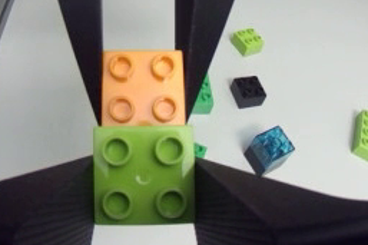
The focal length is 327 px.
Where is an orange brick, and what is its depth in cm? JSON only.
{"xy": [145, 87], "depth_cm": 12.1}
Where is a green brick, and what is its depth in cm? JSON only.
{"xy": [146, 173], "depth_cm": 9.4}
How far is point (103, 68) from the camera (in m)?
0.12
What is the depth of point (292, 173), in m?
0.32
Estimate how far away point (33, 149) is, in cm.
30.8
